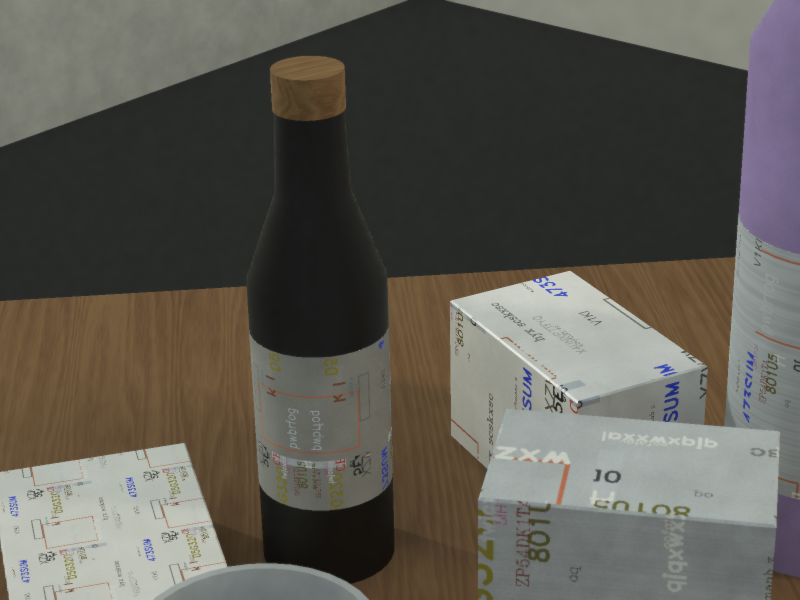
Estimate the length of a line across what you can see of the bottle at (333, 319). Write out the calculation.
Physical size ≈ 5.9 cm
Endpoints: (249, 322), (388, 318)
Size in pixels = √((388 − 249)² + (322 − 318)²) = 139 px
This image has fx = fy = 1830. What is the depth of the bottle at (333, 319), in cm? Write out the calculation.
Depth = focal length × physical size / size in pixels = 1830 × 5.9 / 139 = 77.7 cm
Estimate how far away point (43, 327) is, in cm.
104.5
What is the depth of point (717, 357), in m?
0.995
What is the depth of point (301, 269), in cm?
74.8
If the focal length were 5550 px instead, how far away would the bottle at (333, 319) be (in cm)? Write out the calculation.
Depth = focal length × physical size / size in pixels = 5550 × 5.9 / 139 = 235.6 cm
